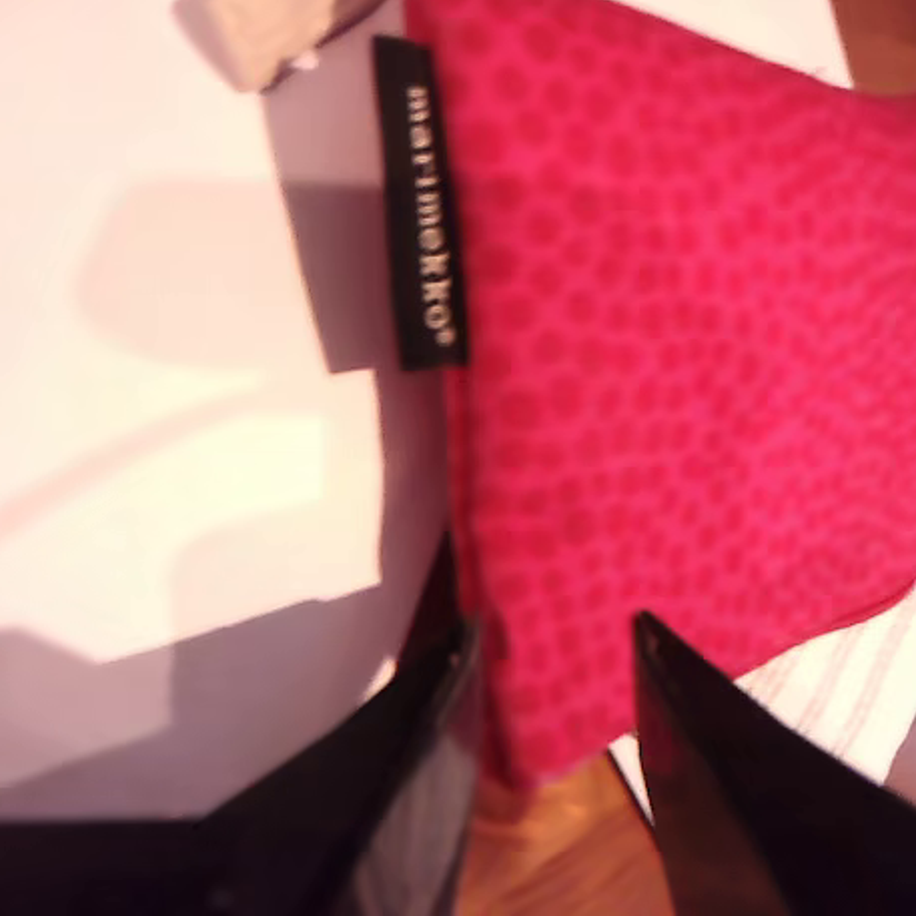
(1) How wide is the black label at (421, 207) from the gripper's point of view? Roughly is fine. Spell it out.
Solution: one centimetre
(2) How long is the black label at (421, 207) at its longest point? Roughly is fine. Spell it out.
Solution: five centimetres
(3) How far away does the black label at (421, 207) sit from the point where this was shot? Roughly is fine. Spell it out.
Solution: fourteen centimetres
